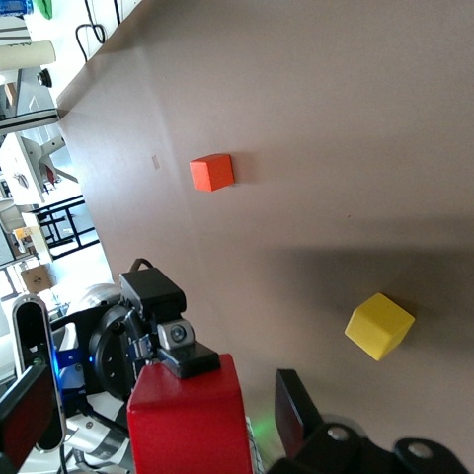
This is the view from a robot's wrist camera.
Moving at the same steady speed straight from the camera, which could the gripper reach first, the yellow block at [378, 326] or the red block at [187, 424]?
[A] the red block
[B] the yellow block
A
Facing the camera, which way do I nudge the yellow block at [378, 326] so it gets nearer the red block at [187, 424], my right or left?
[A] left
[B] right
B
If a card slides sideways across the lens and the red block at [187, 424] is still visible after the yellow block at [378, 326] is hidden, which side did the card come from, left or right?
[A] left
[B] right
B
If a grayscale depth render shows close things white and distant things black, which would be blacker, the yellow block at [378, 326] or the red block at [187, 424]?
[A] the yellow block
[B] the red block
A
